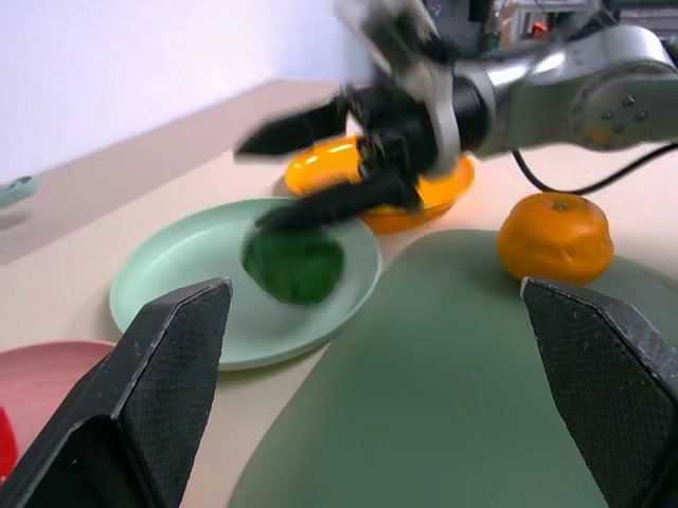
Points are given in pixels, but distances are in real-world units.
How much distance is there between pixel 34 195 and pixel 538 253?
0.56m

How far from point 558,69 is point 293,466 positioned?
260mm

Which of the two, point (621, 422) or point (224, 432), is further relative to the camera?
point (224, 432)

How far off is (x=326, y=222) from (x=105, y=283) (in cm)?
21.2

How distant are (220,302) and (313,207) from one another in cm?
14.2

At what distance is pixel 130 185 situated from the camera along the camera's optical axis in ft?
1.65

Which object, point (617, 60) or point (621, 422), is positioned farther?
point (617, 60)

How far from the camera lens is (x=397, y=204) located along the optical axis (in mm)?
241

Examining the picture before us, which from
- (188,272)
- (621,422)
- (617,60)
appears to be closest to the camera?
(621,422)

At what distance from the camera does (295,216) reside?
233 millimetres

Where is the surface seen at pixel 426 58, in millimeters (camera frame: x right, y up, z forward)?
(45, 101, 211)

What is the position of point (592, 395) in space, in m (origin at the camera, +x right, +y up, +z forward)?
(0.046, -0.026, 0.075)

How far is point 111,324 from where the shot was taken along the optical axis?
294mm

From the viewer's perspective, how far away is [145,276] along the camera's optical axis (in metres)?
0.34

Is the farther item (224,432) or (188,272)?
(188,272)

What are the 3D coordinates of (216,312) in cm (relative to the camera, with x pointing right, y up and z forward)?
(-2.7, -1.3, 9.4)

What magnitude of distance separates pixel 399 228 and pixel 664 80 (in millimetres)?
208

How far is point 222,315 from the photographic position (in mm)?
97

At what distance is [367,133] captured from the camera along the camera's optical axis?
254mm

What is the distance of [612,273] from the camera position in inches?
11.96

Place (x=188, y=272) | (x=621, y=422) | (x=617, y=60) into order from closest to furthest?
(x=621, y=422) < (x=617, y=60) < (x=188, y=272)

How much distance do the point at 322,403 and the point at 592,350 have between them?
17.8 centimetres

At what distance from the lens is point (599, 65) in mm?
226
